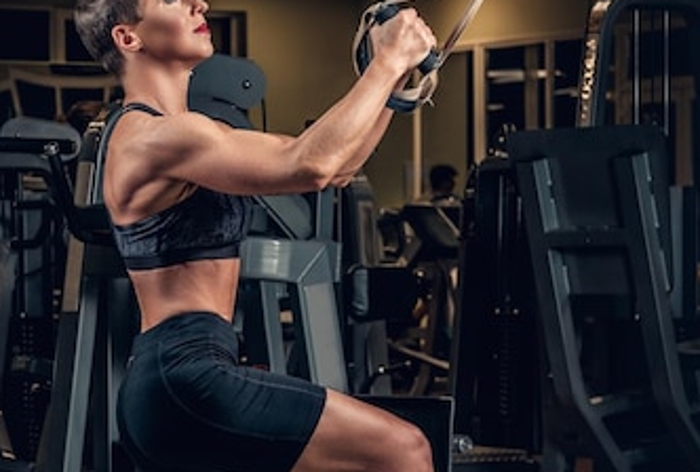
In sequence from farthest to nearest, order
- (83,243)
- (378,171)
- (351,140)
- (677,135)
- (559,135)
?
(378,171)
(677,135)
(559,135)
(83,243)
(351,140)

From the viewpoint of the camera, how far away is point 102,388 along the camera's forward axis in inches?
206

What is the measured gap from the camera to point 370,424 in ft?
11.1

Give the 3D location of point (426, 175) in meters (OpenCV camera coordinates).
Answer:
(0.73, -0.57, 19.86)

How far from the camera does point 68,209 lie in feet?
16.4

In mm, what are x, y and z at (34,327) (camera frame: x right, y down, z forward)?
(-1040, 303, 6875)

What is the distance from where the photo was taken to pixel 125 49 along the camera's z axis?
365 cm

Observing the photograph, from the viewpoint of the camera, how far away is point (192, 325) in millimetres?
3423

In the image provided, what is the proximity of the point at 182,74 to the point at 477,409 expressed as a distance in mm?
3642

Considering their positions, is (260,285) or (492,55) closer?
(260,285)

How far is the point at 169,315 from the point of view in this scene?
3447mm

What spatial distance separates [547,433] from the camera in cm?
681

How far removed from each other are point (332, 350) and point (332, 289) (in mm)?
146

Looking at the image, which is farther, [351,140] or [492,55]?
[492,55]

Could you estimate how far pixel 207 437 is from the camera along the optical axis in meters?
3.34

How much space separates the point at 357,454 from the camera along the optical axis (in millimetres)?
3369

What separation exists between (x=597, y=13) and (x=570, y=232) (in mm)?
1047

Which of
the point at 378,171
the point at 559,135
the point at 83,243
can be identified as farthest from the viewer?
the point at 378,171

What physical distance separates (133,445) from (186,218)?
1.26 feet

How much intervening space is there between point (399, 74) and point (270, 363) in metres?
1.95

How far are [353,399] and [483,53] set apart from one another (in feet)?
52.3

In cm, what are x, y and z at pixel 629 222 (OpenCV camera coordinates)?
(81, -4, 615)
